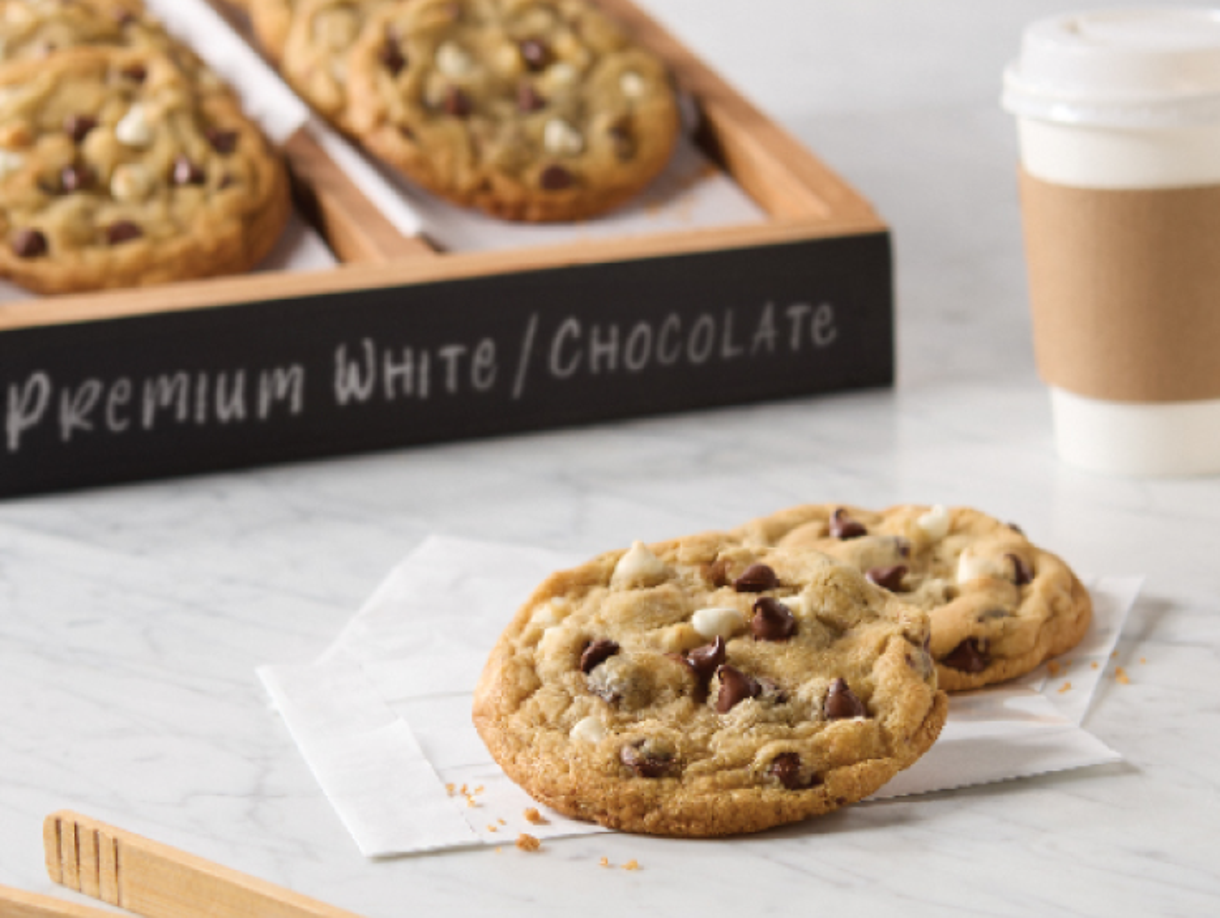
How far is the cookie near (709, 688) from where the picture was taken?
Roughly 0.560m

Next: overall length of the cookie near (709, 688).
Roughly 0.097m

